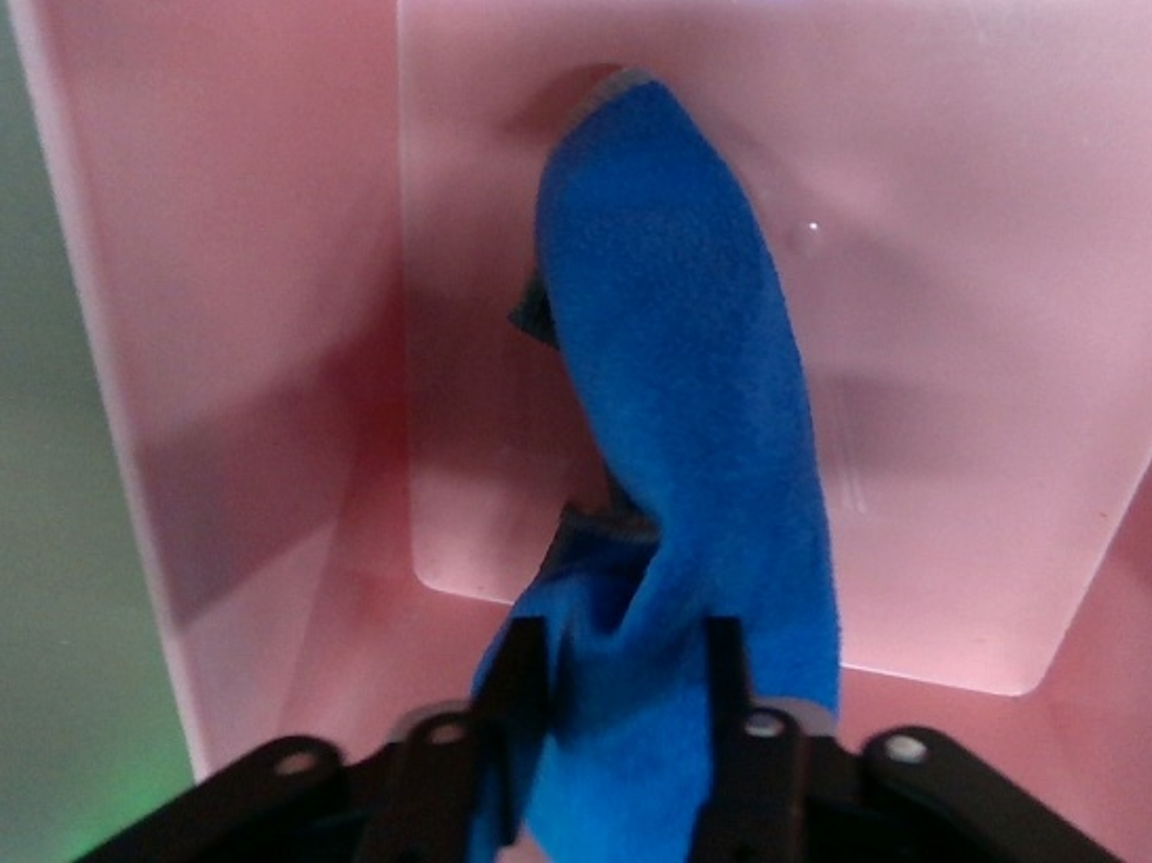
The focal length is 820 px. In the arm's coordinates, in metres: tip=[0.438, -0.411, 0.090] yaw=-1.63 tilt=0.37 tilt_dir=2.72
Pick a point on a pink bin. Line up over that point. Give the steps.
Pink bin: at (1024, 98)
Where the gripper would land: (626, 657)
Error right in the picture ≈ 0.084 m
Error up in the picture ≈ 0.095 m
Picture right, in the arm's axes = (cos(yaw), sin(yaw)) = (cos(-1.63), sin(-1.63)) = (-0.059, -0.998)
Picture up, in the arm's axes = (-sin(yaw), cos(yaw)) = (0.998, -0.059)
Move = error right × picture right + error up × picture up = 0.084 × (-0.059, -0.998) + 0.095 × (0.998, -0.059) = (0.090, -0.089) m
Goal = tip + move = (0.438, -0.411) + (0.090, -0.089) = (0.528, -0.500) m
Length of the move = √(0.090² + (-0.089)²) = 0.127 m
Already lined up (within 0.02 m)? 0.127 ≥ 0.02, so no
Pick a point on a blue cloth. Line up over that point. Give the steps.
Blue cloth: at (678, 344)
Where the gripper would land: (626, 657)
Error right in the picture ≈ 0.008 m
Error up in the picture ≈ 0.057 m
Picture right, in the arm's axes = (cos(yaw), sin(yaw)) = (cos(-1.63), sin(-1.63)) = (-0.059, -0.998)
Picture up, in the arm's axes = (-sin(yaw), cos(yaw)) = (0.998, -0.059)
Move = error right × picture right + error up × picture up = 0.008 × (-0.059, -0.998) + 0.057 × (0.998, -0.059) = (0.056, -0.011) m
Goal = tip + move = (0.438, -0.411) + (0.056, -0.011) = (0.494, -0.422) m
Length of the move = √(0.056² + (-0.011)²) = 0.057 m
Already lined up (within 0.02 m)? 0.057 ≥ 0.02, so no
